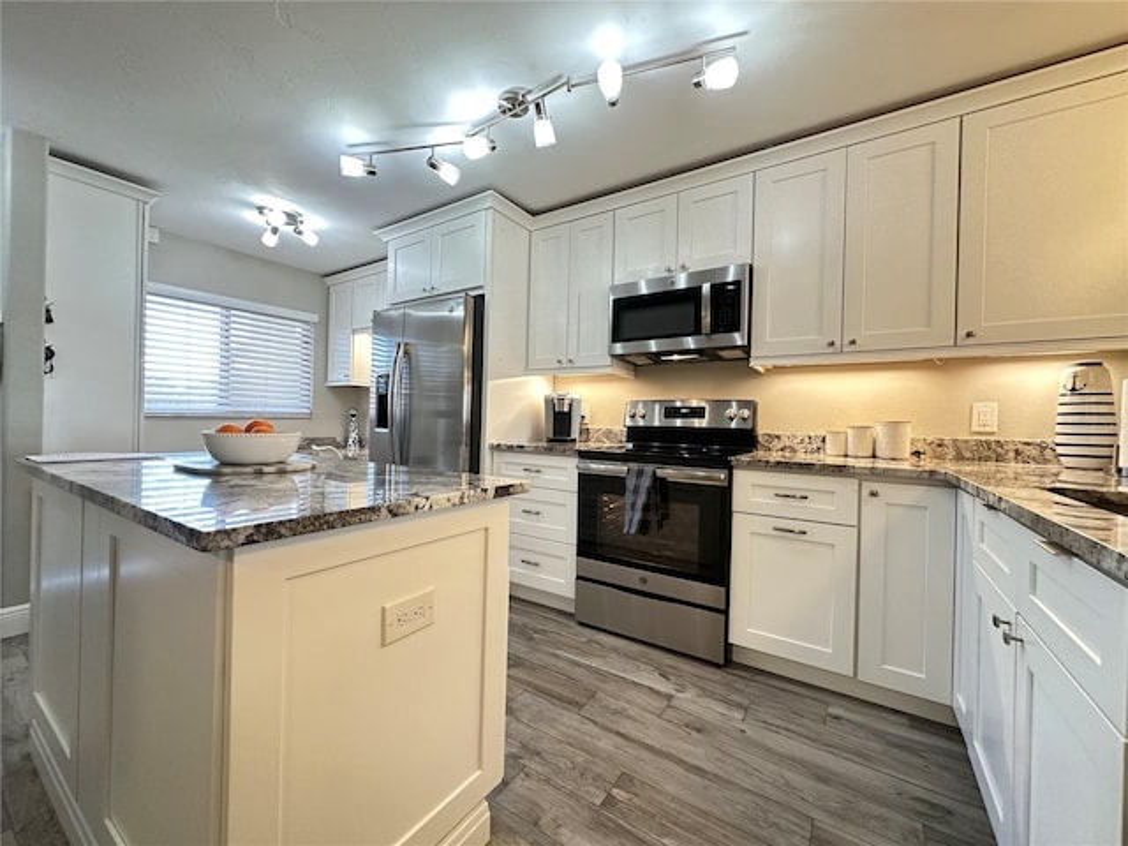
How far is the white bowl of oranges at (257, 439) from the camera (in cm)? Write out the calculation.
Opposite edges: (203, 443), (301, 438)
Real span ≈ 26.1 cm
Span in the image = √((301 − 203)² + (443 − 438)²) = 98 px
Focal length ≈ 470 px
Distance = focal length × real span ÷ span in the image = 470 × 26.1 ÷ 98 = 125.2 cm
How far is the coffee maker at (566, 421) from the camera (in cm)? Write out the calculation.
Opposite edges: (563, 393), (563, 443)
Real span ≈ 34.0 cm
Span in the image = 443 − 393 = 50 px
Distance = focal length × real span ÷ span in the image = 470 × 34.0 ÷ 50 = 319.6 cm
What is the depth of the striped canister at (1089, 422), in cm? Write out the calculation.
Opposite edges: (1085, 361), (1085, 470)
Real span ≈ 39.4 cm
Span in the image = 470 − 361 = 109 px
Distance = focal length × real span ÷ span in the image = 470 × 39.4 ÷ 109 = 169.9 cm
